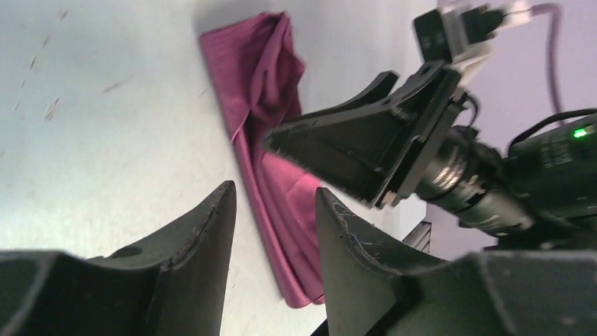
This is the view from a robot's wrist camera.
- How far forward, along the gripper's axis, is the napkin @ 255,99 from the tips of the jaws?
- 0.089 meters
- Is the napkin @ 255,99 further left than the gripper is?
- yes
